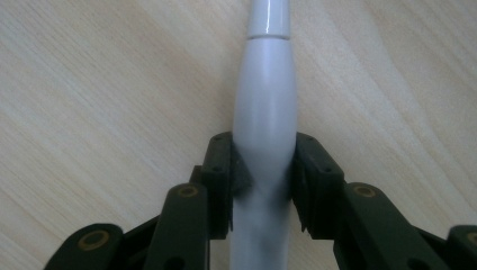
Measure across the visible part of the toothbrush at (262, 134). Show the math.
Physical span ≈ 2.2 cm
Endpoints: (233, 134), (295, 135)
Span in pixels = √((295 - 233)² + (135 - 134)²) = 62 px
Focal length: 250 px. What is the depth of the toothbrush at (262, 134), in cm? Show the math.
Depth = focal length × physical span / span in pixels = 250 × 2.2 / 62 = 8.9 cm
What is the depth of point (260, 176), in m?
0.086
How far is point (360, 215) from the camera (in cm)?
6.0
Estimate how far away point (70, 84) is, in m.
0.115
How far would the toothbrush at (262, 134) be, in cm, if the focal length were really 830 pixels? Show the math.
Depth = focal length × physical span / span in pixels = 830 × 2.2 / 62 = 29.5 cm
